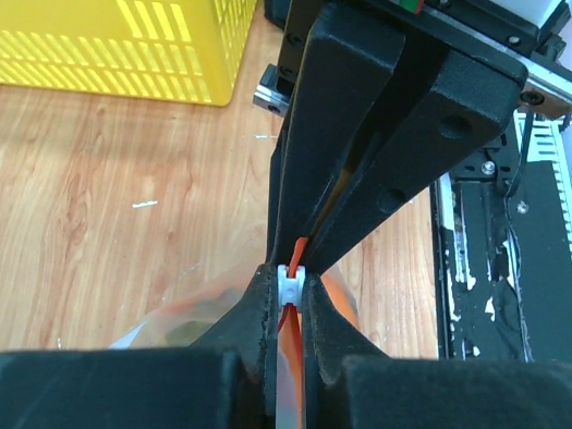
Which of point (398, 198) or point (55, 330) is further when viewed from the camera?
point (55, 330)

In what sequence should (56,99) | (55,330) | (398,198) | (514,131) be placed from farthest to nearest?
(56,99), (514,131), (55,330), (398,198)

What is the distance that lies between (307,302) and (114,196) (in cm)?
39.1

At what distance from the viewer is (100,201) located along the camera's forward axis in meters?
0.450

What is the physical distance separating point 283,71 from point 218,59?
278mm

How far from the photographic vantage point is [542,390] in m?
0.032

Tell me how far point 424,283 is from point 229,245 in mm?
191

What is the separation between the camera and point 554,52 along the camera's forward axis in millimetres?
111

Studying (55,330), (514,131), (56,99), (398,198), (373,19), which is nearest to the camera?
(373,19)

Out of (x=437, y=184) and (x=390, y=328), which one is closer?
(x=390, y=328)

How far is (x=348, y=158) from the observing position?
0.418 ft

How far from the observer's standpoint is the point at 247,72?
50.0 cm

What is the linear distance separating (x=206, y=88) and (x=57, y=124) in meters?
0.190

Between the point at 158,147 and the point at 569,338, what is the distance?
443mm

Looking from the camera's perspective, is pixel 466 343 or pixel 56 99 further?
pixel 56 99

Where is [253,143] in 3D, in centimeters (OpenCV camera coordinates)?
(-3.5, -7.7, 46.4)

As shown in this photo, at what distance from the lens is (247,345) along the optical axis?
0.265ft

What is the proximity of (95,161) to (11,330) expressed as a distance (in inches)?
7.44

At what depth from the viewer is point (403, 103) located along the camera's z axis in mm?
107

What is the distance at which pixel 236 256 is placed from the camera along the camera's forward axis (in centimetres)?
41.7

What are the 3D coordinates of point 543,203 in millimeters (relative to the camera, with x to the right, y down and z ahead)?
(253, -11, 411)

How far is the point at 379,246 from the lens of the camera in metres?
0.411

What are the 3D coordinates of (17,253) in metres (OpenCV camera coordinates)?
(-0.274, 0.040, 0.435)
